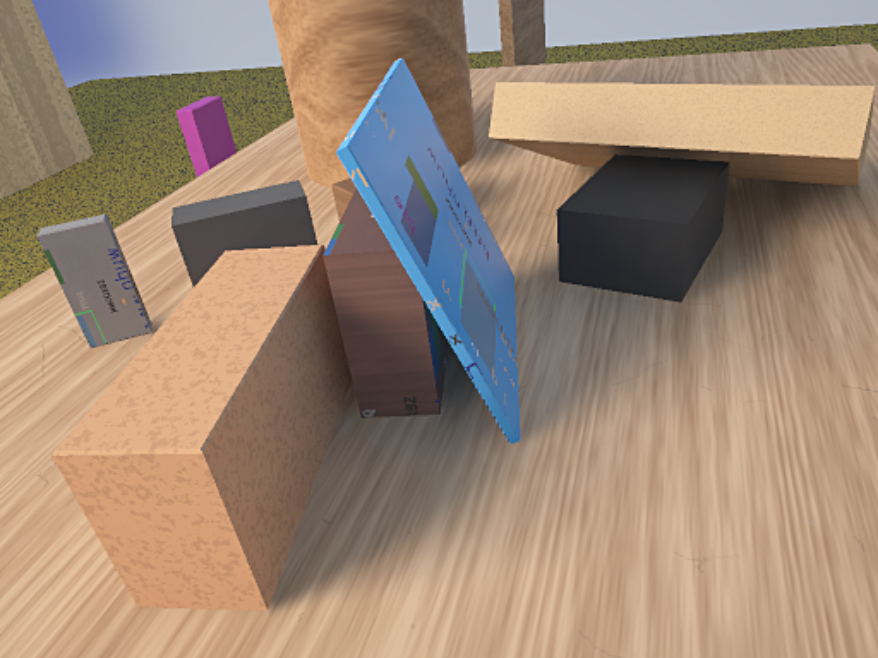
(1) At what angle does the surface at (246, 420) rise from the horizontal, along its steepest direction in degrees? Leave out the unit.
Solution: 90
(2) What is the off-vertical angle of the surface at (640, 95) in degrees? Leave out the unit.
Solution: 25
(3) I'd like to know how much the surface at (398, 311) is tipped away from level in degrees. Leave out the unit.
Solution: 90
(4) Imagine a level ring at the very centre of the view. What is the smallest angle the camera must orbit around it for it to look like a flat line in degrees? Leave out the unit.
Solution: 32
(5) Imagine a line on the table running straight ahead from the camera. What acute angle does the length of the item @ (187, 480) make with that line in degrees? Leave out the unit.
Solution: 11
